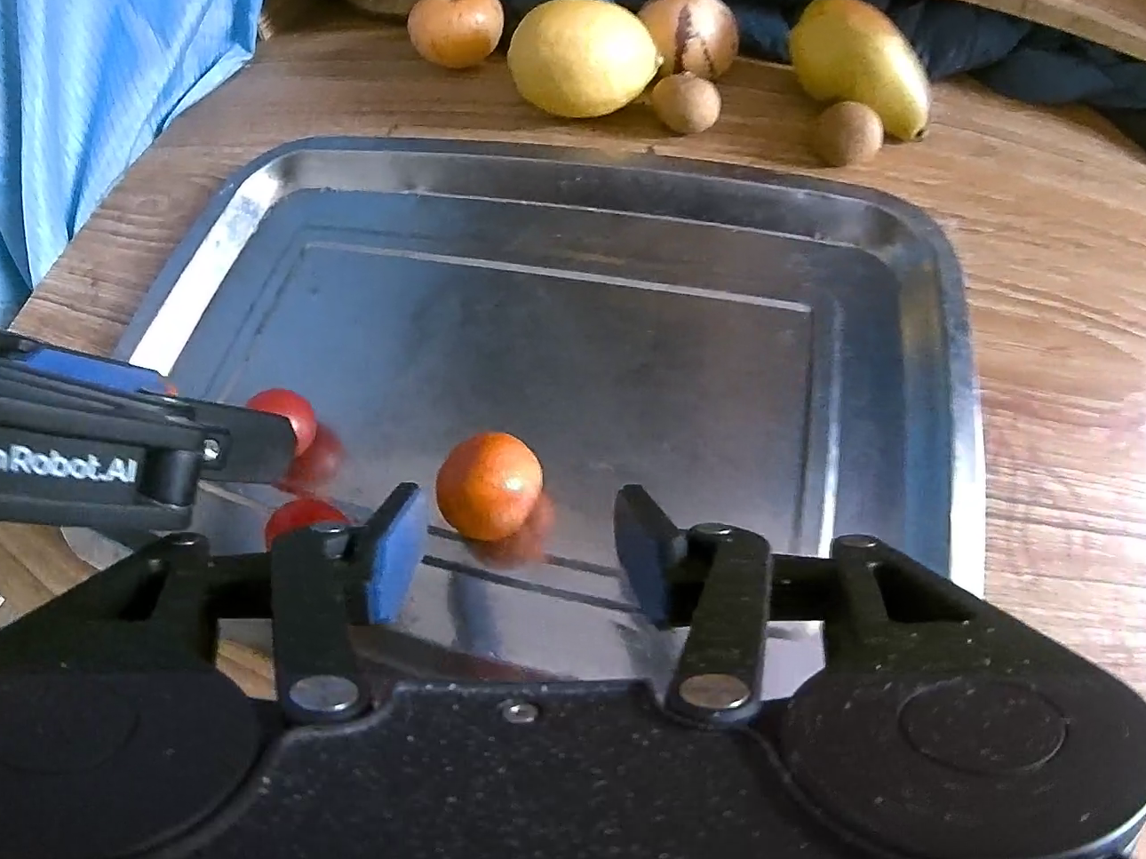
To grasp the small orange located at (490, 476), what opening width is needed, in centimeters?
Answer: 2.7
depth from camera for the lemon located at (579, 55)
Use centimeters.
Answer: 25.1
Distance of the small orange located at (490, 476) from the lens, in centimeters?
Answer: 16.9
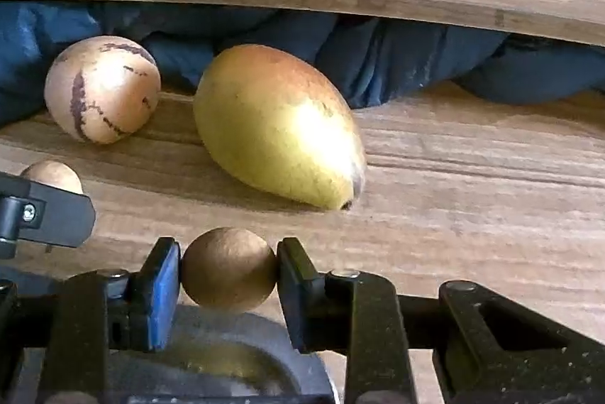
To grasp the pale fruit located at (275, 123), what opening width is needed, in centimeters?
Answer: 6.5
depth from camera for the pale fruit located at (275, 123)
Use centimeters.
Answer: 18.1
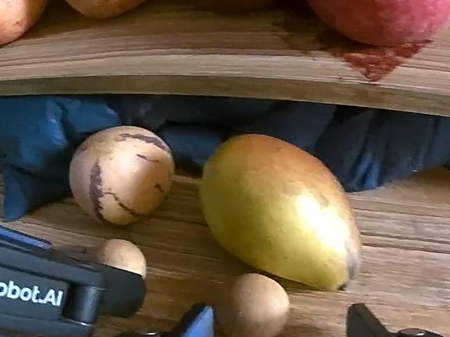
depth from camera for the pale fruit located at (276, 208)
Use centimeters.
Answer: 15.6
